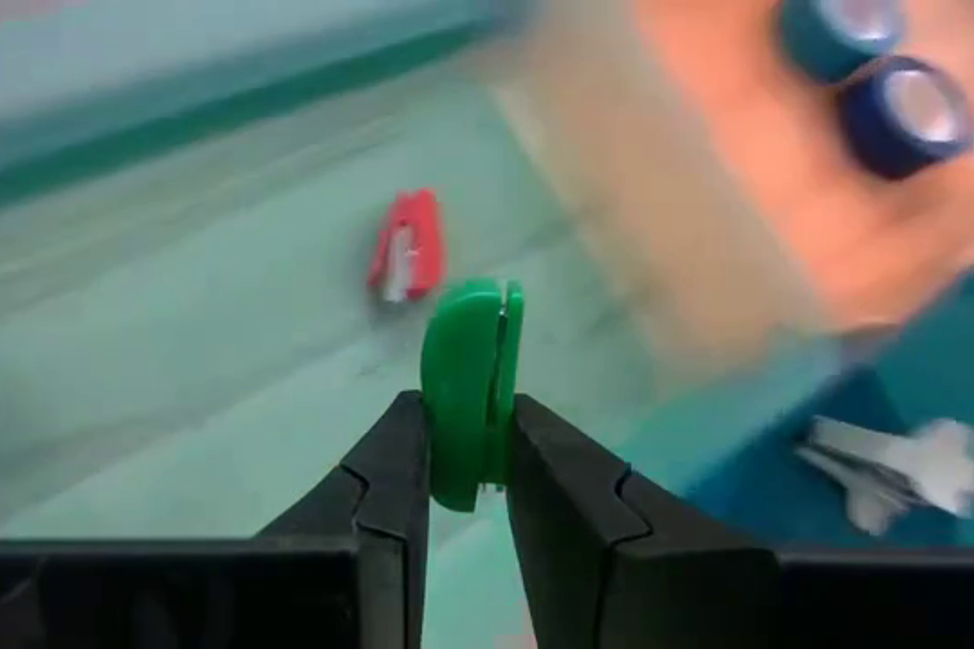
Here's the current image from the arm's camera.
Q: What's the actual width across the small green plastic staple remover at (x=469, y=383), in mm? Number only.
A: 15
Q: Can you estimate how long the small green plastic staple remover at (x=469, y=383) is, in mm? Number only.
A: 39
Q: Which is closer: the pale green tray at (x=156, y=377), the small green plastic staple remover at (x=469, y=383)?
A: small green plastic staple remover
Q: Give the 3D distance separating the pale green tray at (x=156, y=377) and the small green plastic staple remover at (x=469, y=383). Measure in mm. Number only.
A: 134
